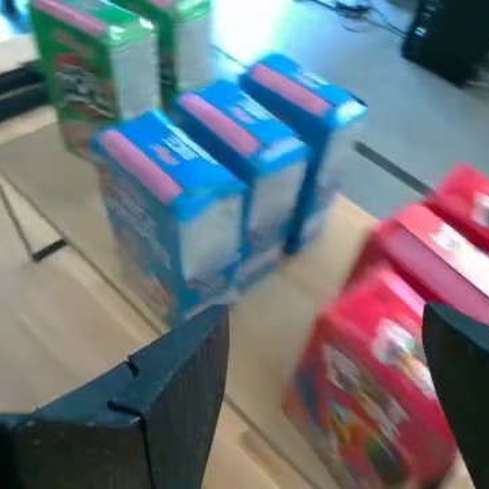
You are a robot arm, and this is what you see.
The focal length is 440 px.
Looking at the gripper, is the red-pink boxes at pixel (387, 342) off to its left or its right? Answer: right
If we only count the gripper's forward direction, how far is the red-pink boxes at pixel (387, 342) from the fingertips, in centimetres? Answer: ~4.7 centimetres
